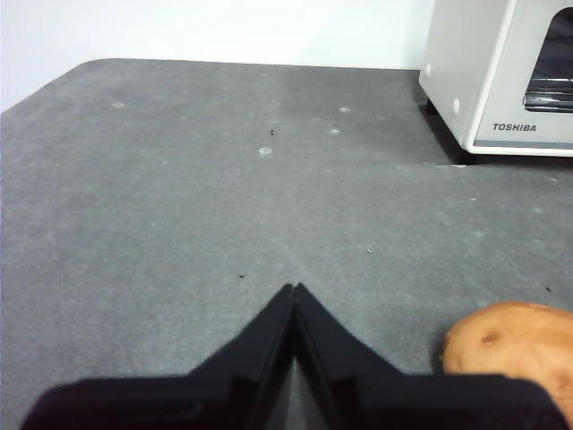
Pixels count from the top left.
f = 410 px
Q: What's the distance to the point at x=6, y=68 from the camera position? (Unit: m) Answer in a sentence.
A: The range from the camera to the point at x=6, y=68 is 0.728 m.
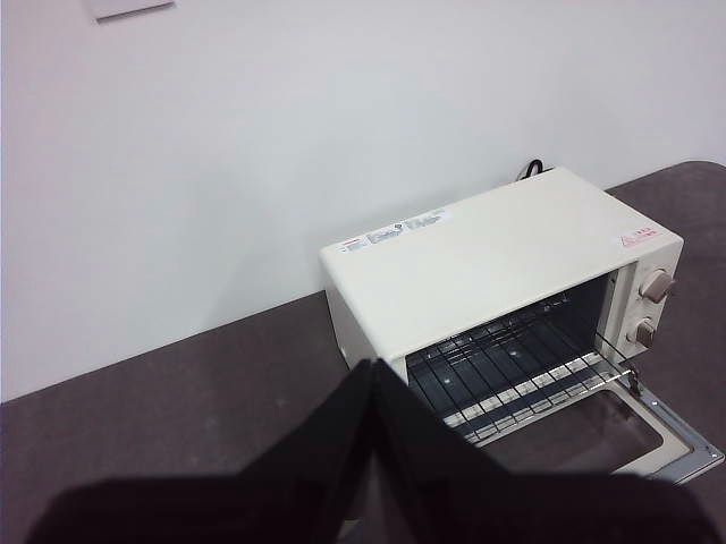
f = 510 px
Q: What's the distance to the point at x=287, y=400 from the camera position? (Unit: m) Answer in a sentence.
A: The range from the camera to the point at x=287, y=400 is 0.720 m.
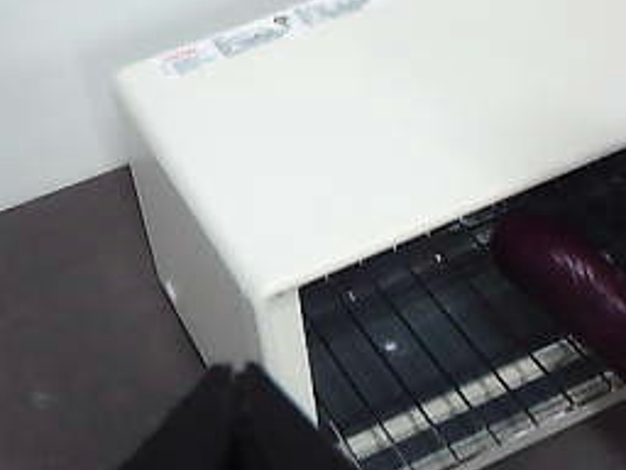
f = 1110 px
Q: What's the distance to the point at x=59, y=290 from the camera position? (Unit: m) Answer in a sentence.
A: The range from the camera to the point at x=59, y=290 is 0.801 m.
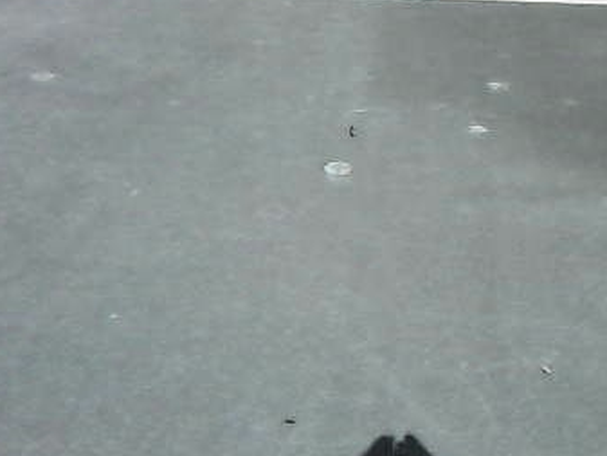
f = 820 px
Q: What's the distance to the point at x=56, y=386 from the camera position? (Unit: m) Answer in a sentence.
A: The range from the camera to the point at x=56, y=386 is 0.311 m.
